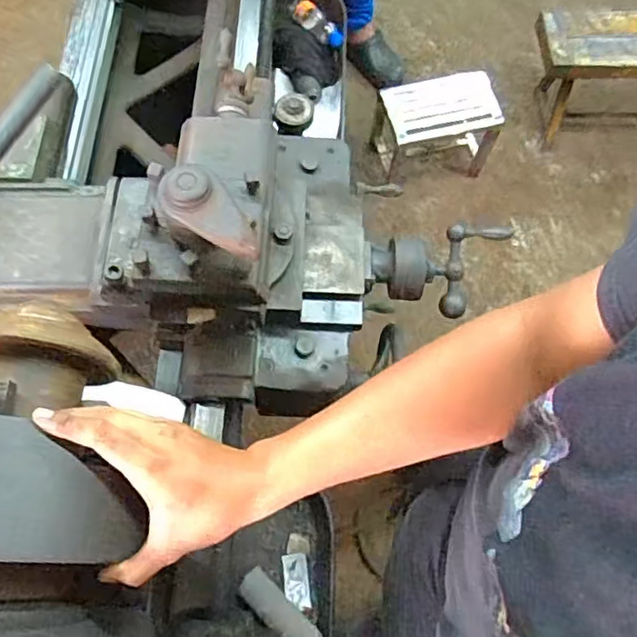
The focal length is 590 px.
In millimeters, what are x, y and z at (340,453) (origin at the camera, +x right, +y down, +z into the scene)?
(16, 99, 442)

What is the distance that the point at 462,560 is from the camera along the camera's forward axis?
453mm

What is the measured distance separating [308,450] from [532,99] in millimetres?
1729

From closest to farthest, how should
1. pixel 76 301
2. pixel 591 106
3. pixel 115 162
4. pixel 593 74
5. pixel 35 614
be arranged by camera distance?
pixel 35 614
pixel 76 301
pixel 115 162
pixel 593 74
pixel 591 106

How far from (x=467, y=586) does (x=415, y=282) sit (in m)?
0.399

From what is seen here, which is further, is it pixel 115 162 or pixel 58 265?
pixel 115 162

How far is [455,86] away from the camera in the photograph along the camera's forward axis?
156.8cm

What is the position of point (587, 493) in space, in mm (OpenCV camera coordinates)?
(130, 84, 296)

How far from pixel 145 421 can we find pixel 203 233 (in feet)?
0.538

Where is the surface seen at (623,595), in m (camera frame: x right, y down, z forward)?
(0.120, 0.109, 0.244)

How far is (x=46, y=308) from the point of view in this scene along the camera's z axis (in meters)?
0.531

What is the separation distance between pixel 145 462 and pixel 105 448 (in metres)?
0.029

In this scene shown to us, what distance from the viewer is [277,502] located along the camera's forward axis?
44.3cm

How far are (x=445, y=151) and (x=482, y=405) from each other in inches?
57.05

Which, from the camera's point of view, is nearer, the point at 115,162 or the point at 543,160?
the point at 115,162

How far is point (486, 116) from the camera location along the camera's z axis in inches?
60.85

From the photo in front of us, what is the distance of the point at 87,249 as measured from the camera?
716 mm

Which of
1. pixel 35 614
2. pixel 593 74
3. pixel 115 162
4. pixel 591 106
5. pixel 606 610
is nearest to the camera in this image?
pixel 606 610

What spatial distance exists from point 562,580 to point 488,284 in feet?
4.833

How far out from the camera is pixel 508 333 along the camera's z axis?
42.0 cm

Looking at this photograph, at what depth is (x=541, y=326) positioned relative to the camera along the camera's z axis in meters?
0.410

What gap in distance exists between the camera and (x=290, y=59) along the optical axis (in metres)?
1.293

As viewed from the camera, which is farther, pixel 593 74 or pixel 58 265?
pixel 593 74
